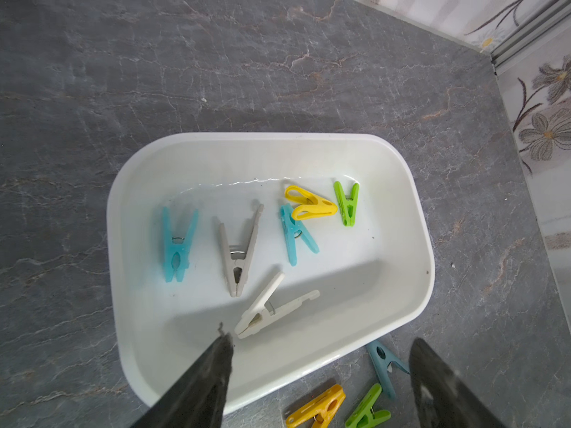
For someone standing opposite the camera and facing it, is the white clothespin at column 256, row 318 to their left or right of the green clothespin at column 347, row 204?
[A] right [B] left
[A] right
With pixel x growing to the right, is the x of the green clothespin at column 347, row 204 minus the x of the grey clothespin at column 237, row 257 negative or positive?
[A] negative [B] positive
[B] positive
